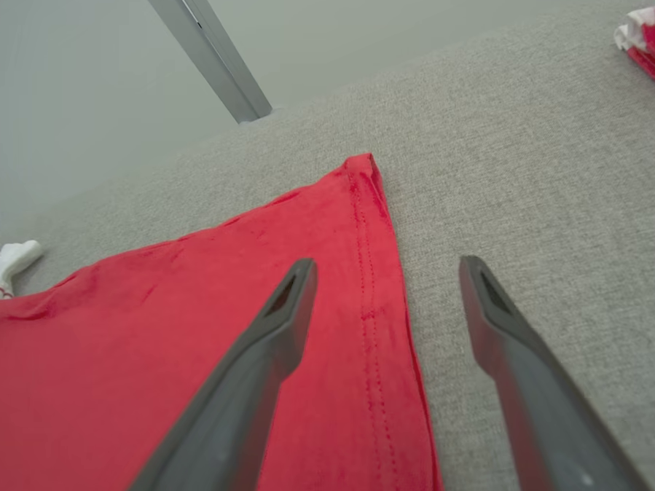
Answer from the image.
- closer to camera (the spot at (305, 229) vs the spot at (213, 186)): spot at (305, 229)
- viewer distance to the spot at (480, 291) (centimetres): 8.7
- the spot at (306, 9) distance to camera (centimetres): 51.5
